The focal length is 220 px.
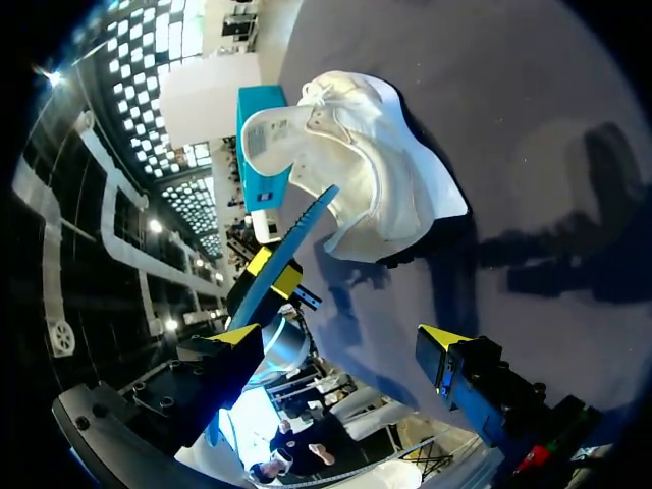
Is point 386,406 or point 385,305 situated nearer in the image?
point 385,305

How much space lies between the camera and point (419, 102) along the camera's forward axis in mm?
171

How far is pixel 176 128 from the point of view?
375.2 centimetres

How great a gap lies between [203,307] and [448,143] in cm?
799.4

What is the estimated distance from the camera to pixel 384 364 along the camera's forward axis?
37.4cm

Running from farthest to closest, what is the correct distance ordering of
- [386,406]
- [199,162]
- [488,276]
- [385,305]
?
[199,162]
[386,406]
[385,305]
[488,276]

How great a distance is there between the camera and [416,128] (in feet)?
0.619

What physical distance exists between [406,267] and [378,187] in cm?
14.6

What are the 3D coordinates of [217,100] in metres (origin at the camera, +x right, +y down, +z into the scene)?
(-3.024, -3.694, 3.669)

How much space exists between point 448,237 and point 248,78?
5.748 metres

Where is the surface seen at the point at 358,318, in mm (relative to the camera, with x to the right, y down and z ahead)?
(37, 142, 429)

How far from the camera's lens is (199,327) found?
5858 millimetres

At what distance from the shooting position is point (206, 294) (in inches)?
249.72

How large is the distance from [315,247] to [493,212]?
457 mm

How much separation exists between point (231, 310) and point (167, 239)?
828.1 cm

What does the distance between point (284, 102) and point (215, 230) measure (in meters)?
7.729

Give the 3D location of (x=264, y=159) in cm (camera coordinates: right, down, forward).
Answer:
(-7.4, -8.9, 18.8)

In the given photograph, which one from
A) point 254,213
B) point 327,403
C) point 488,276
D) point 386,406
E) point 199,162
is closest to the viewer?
point 488,276

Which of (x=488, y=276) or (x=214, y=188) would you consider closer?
(x=488, y=276)

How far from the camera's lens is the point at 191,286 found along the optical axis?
6.113 metres

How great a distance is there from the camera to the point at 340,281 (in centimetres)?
46.2

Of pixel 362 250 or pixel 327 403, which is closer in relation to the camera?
pixel 362 250

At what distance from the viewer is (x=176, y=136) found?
3.954 meters
